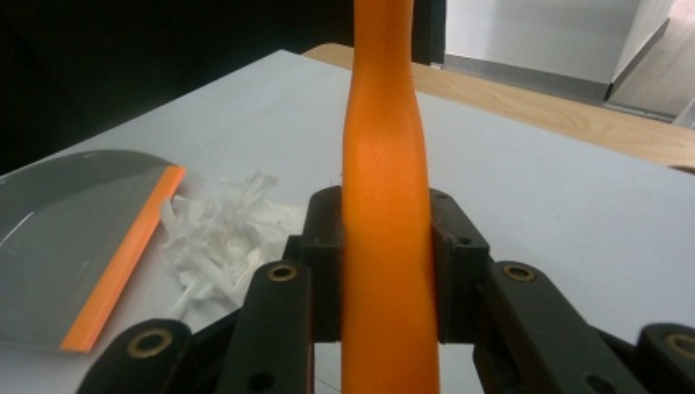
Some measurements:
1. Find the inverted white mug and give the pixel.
not found
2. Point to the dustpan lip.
<123, 263>
